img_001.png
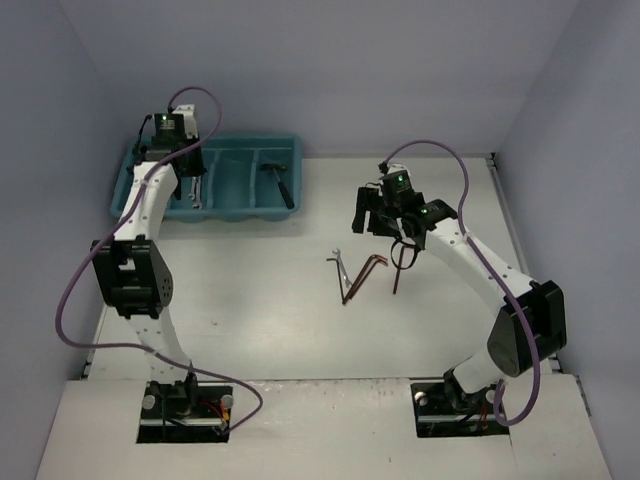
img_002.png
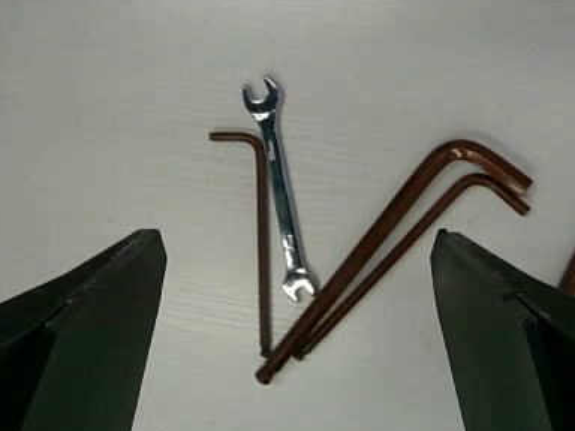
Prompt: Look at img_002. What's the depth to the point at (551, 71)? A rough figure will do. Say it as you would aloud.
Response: Twenty-six centimetres.

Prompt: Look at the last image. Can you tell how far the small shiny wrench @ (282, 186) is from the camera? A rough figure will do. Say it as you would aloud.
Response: Thirty-one centimetres.

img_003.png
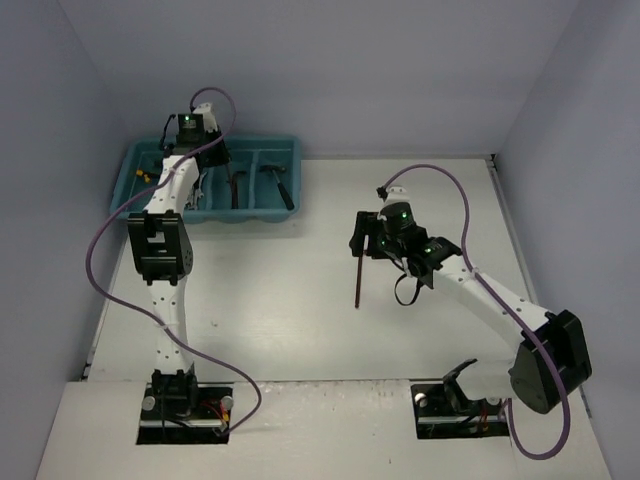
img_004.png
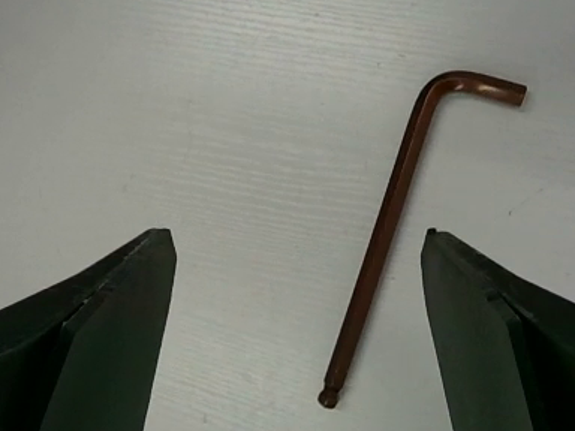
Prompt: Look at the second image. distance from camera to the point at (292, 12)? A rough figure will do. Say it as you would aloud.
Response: Twenty-nine centimetres.

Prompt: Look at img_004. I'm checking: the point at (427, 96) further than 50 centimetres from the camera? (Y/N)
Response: N.

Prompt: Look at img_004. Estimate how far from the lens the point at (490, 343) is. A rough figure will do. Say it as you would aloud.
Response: Ten centimetres.

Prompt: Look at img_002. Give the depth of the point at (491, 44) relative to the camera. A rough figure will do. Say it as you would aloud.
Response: Twenty-seven centimetres.

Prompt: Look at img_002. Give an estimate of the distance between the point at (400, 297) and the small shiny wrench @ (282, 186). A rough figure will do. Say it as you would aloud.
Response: Eight centimetres.

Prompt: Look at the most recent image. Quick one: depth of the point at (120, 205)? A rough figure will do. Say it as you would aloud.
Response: Thirty-four centimetres.

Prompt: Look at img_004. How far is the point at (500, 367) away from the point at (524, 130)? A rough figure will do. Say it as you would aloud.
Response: Twenty centimetres.

